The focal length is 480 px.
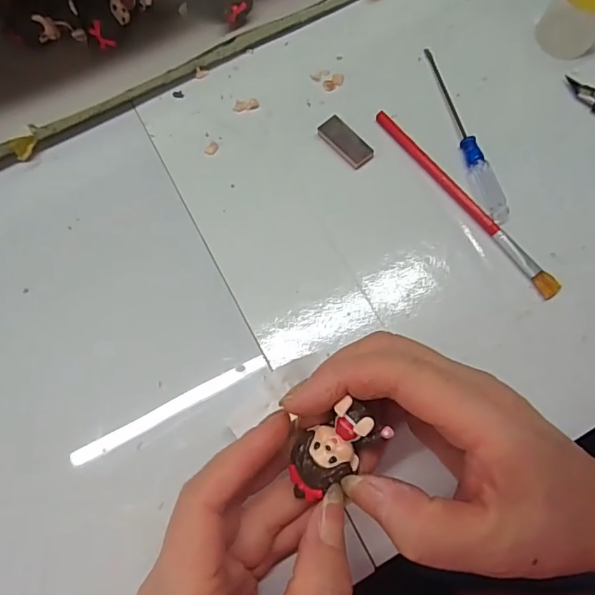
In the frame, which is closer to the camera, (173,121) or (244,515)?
(244,515)

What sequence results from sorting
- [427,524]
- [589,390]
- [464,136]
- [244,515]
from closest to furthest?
[427,524] < [244,515] < [589,390] < [464,136]

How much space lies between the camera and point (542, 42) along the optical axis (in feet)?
1.049

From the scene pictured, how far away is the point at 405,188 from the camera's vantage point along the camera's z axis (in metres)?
0.281

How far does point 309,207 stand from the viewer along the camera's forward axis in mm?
277

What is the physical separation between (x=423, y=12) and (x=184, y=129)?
0.181m

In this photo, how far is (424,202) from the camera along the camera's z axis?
0.278m

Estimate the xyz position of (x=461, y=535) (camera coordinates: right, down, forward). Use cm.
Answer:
(5.6, 8.1, 16.5)

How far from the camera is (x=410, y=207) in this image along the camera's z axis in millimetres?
278

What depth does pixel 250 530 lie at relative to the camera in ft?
0.636

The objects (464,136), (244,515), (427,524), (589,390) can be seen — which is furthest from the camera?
(464,136)

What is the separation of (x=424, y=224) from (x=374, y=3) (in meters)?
0.163

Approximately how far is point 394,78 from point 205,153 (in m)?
0.130

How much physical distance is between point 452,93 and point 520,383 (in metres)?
0.183

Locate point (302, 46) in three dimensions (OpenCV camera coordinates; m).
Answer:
(0.003, -0.162, 0.311)

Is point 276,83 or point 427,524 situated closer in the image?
point 427,524

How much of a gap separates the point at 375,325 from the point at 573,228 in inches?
5.24

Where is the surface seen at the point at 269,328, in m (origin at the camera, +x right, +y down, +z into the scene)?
(-0.015, 0.016, 0.255)

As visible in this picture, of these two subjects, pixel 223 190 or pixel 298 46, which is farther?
pixel 298 46

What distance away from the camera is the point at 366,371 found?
176 mm

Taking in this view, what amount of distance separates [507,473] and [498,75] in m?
0.255

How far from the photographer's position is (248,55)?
0.309 metres

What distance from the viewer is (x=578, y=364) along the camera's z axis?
0.255 metres
